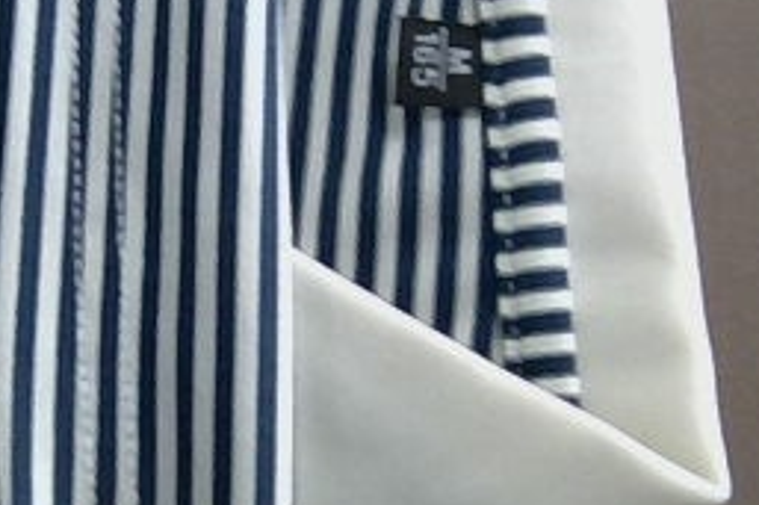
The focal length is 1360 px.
Question: More than 3cm wide: is that true of the small dark label at x=435, y=78?
(A) Yes (B) No
Answer: B

Question: Say the depth of the small dark label at x=435, y=78.
(A) 102cm (B) 21cm (C) 47cm
Answer: B

